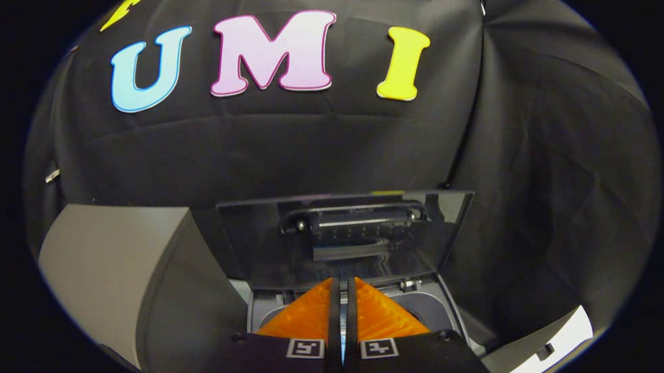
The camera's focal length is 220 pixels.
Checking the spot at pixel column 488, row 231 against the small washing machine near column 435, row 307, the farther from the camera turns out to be the spot at pixel column 488, row 231.
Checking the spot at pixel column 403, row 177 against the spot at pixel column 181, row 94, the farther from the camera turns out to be the spot at pixel column 403, row 177.
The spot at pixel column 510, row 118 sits 559 mm from the camera.
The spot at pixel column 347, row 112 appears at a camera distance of 634 mm.
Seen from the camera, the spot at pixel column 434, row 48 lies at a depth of 557 mm.
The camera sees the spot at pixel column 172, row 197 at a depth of 630 mm.
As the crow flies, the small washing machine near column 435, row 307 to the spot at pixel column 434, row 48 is 863 mm.
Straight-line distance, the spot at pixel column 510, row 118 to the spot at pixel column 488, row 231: 515 mm.
